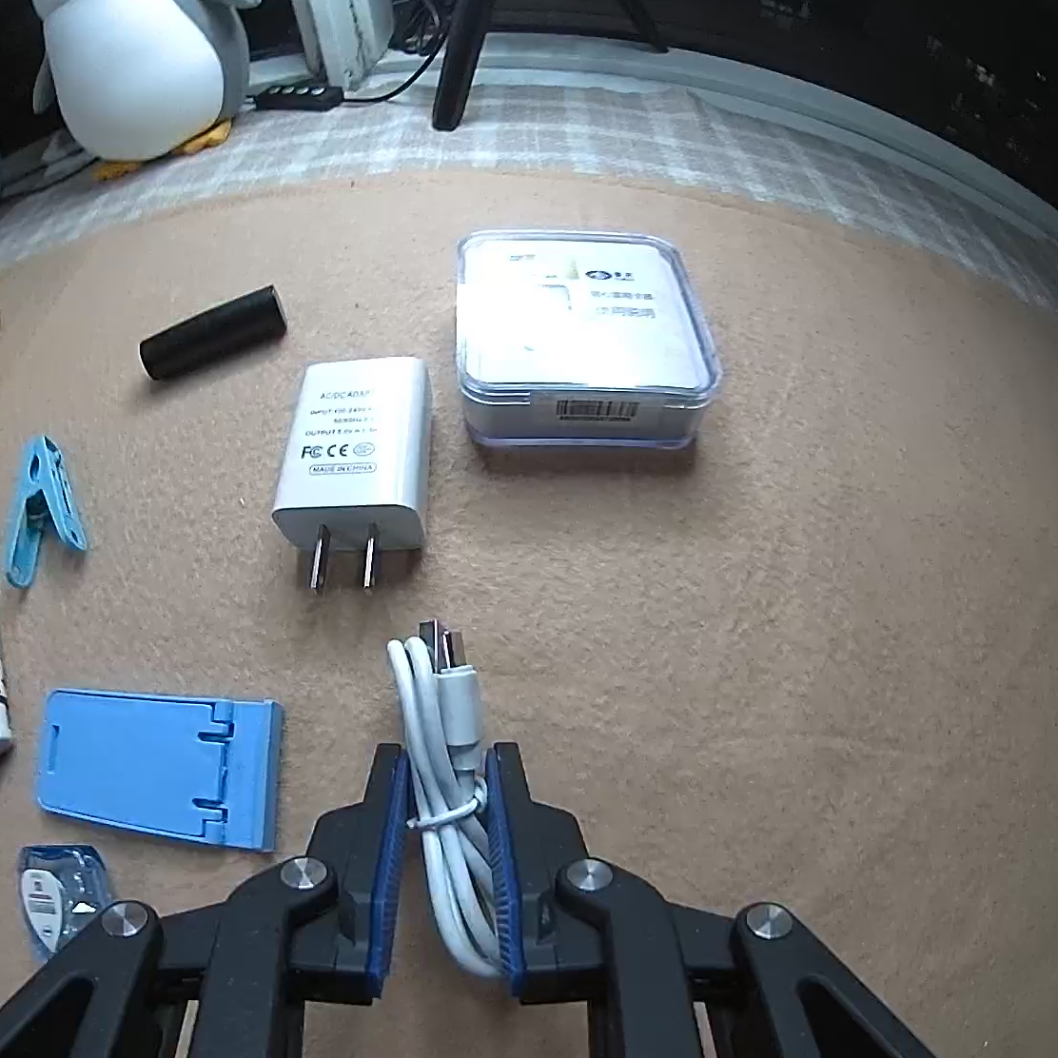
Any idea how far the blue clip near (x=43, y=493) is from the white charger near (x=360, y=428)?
roughly 11.4 centimetres
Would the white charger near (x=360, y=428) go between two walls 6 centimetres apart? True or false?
true
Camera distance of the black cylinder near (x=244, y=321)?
roughly 17.2 centimetres
